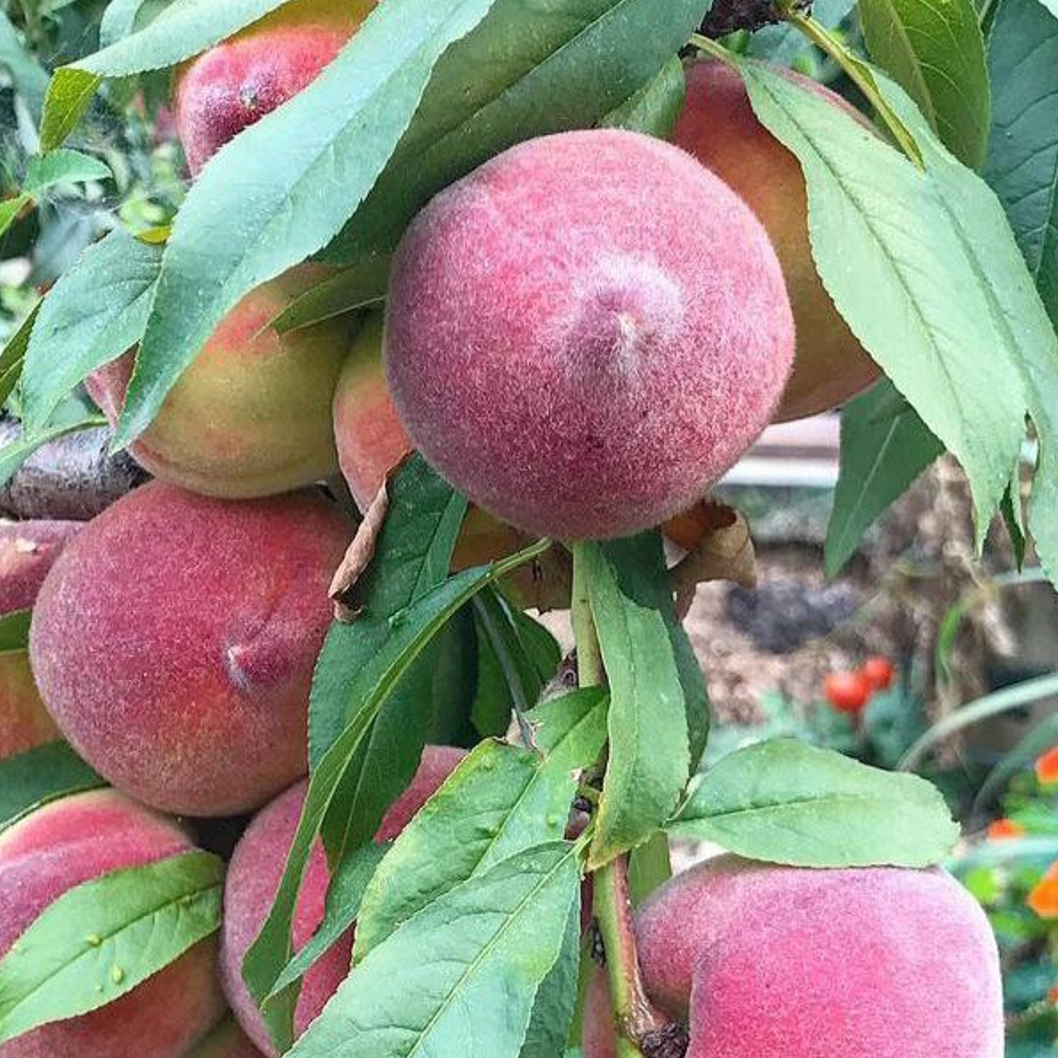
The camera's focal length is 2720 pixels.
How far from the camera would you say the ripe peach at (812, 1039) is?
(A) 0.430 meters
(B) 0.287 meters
A
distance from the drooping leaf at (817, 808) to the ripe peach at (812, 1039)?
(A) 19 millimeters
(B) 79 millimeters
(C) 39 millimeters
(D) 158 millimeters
C
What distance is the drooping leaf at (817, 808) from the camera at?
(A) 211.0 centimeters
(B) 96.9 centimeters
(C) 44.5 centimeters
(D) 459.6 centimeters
C
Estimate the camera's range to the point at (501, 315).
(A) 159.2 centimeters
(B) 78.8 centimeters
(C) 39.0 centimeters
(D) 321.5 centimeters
C
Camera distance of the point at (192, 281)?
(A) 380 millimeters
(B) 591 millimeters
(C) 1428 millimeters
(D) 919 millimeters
A
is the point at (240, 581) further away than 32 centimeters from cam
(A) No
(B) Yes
B
